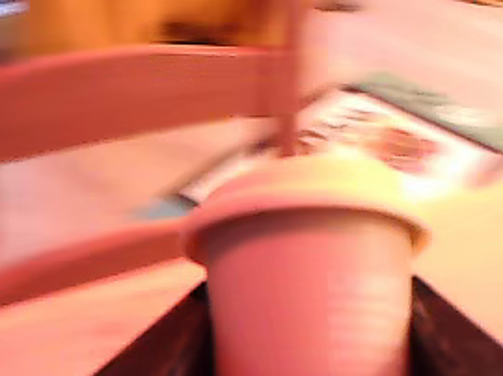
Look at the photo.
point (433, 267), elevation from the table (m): 0.000
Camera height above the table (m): 0.276
